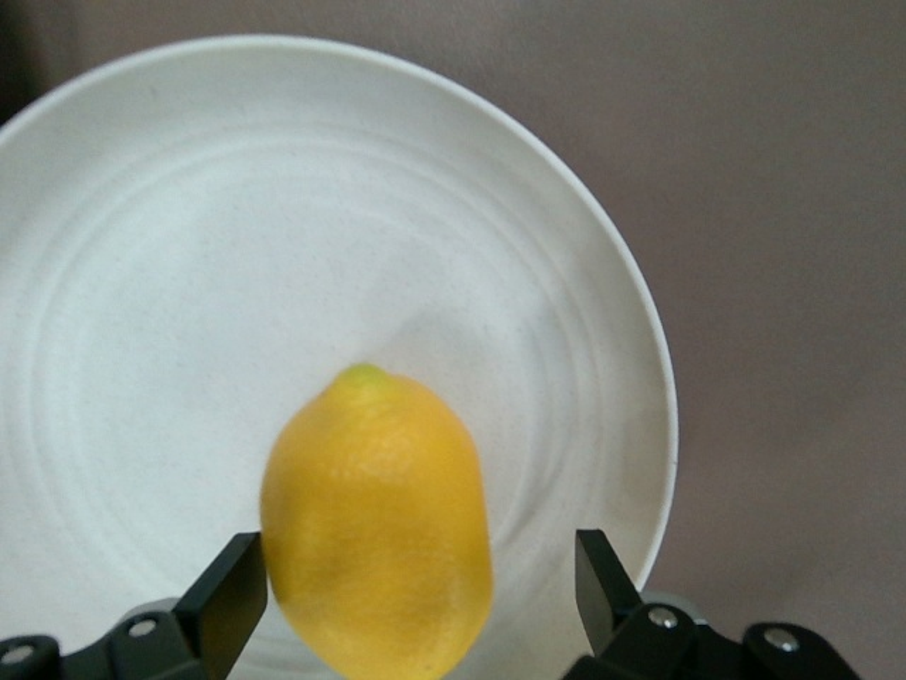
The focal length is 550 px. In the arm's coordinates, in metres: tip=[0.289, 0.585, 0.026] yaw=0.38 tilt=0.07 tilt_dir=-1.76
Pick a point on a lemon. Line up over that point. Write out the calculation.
Lemon: pixel (377, 540)
Going straight down, the gripper lands at: (420, 541)
Gap right in the image: about -0.008 m
Gap up in the image: about 0.014 m
Image right, in the arm's axes = (cos(yaw), sin(yaw)) = (cos(0.38), sin(0.38)) = (0.929, 0.371)
Image up, in the arm's axes = (-sin(yaw), cos(yaw)) = (-0.371, 0.929)
Move = gap right * image right + gap up * image up = -0.008 * (0.929, 0.371) + 0.014 * (-0.371, 0.929) = (-0.013, 0.010) m
New position = tip + move = (0.289, 0.585) + (-0.013, 0.010) = (0.276, 0.595) m
Distance to move = sqrt((-0.013)^2 + 0.010^2) = 0.016 m
Lined up already (within 0.02 m)? 0.016 < 0.02, so yes
